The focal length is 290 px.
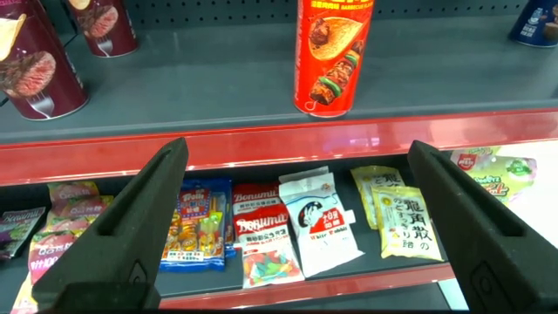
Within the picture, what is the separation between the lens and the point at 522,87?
0.346 metres

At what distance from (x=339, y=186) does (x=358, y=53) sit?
0.534 metres

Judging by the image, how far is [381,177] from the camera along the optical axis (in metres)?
0.756

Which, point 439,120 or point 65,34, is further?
point 65,34

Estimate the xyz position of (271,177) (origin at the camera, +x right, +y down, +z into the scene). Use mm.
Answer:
(-15, 40, 743)

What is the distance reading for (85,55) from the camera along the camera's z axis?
41.5 centimetres

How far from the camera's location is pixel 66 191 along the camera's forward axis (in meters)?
0.762

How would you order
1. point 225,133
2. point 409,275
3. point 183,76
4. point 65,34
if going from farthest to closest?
point 409,275 → point 65,34 → point 183,76 → point 225,133

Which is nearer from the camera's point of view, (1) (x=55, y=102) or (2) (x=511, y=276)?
(2) (x=511, y=276)

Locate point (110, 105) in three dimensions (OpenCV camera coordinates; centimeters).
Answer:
(-18.7, -6.3, 31.7)

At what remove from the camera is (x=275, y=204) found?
0.668 metres

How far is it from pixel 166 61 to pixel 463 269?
41.8 centimetres

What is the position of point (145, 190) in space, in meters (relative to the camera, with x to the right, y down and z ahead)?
(-0.045, 0.010, 0.097)

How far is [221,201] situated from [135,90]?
390 millimetres

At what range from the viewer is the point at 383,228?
65.8 centimetres

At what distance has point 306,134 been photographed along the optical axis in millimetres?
288

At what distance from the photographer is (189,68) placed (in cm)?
38.4

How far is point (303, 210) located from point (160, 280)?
0.338 meters

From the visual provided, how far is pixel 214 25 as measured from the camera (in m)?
0.503

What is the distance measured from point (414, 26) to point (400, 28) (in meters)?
0.031

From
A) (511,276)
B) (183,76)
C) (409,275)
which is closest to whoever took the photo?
(511,276)

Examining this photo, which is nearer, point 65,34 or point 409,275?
point 65,34

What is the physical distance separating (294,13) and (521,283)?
1.756 feet
